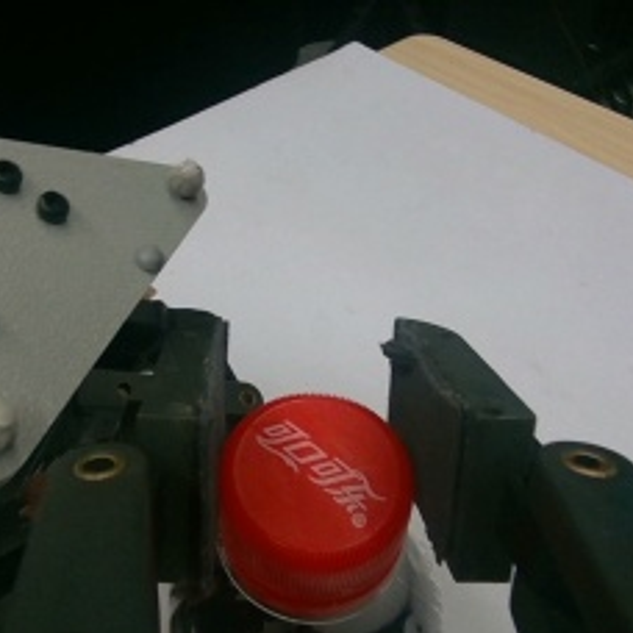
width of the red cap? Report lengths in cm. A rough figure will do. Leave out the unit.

3

